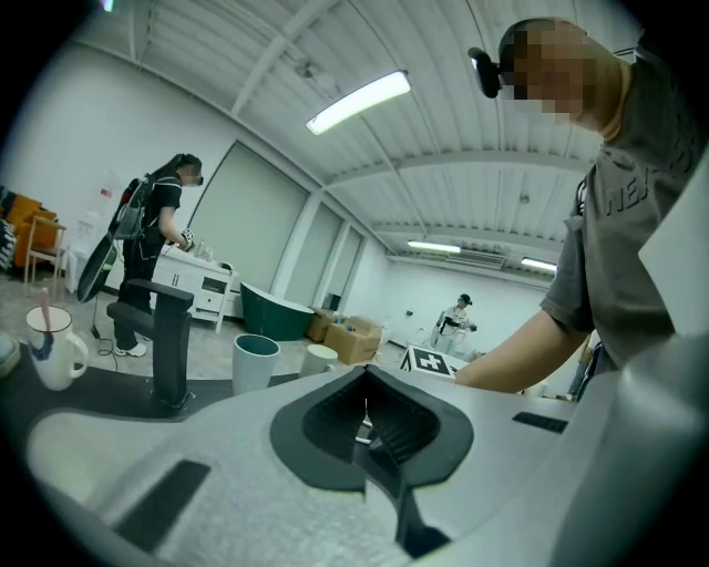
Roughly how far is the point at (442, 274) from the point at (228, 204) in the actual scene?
4.9 m
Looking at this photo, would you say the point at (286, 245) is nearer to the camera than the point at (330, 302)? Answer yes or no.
Yes
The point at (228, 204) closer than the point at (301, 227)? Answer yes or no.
Yes
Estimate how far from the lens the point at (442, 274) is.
4.3 m
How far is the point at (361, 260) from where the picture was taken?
4.3 m
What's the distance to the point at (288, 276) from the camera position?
2.9 m
